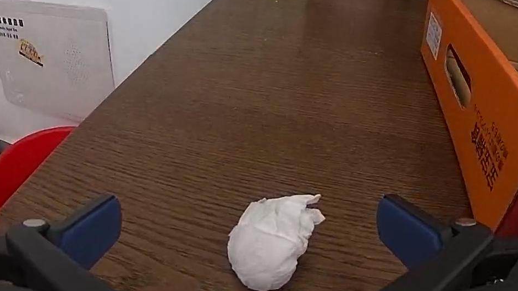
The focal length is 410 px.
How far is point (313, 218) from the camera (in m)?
0.16
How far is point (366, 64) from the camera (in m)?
0.32
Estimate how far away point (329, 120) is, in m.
0.25
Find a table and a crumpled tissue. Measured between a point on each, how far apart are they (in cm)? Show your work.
Table: at (253, 70), depth ≈ 30.0 cm
Crumpled tissue: at (271, 243), depth ≈ 14.4 cm
Offset across the image ≈ 7.3 cm
Depth offset = 30.0 − 14.4 = 15.6 cm
Distance = √(offset across the image² + depth offset²) = √(7.3² + 15.6²) = 17.2 cm
